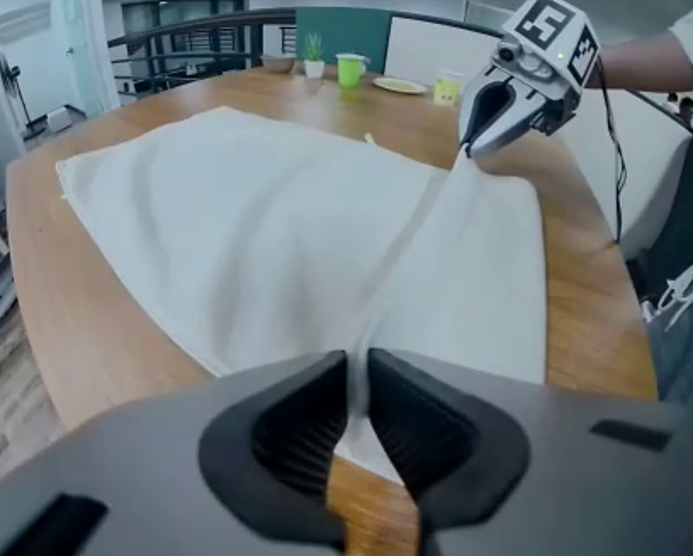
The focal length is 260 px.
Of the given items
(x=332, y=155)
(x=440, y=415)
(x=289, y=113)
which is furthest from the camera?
(x=289, y=113)

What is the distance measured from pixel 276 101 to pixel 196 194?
34.5cm

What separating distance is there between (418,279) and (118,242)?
25.3cm

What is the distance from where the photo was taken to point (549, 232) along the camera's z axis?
24.5 centimetres

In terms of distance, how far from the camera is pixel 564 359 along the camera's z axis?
15.7 cm

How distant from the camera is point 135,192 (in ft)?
0.694

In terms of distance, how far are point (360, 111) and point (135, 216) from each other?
414 millimetres

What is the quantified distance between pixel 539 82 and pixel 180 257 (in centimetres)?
37.6

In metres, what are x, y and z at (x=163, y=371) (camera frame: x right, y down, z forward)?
(-0.107, 0.060, 0.135)

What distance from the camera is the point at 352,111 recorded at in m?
0.416

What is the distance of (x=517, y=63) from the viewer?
7.03 inches

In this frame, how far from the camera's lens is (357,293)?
0.172 metres

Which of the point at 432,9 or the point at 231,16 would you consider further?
the point at 432,9

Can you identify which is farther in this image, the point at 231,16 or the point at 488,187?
the point at 231,16

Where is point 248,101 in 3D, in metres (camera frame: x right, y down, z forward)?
(-0.207, -0.354, 0.426)

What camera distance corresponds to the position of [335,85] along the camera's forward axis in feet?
1.739

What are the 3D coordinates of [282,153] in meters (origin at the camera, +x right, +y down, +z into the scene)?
(-0.081, -0.152, 0.287)

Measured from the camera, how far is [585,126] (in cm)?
50.2

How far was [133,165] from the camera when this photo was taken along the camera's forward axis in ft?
0.765

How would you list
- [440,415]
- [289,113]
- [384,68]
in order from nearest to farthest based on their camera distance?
[440,415] → [289,113] → [384,68]

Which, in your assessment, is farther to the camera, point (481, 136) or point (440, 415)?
point (481, 136)

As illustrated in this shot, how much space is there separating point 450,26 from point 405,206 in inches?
29.37

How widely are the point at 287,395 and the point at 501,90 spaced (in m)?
0.345
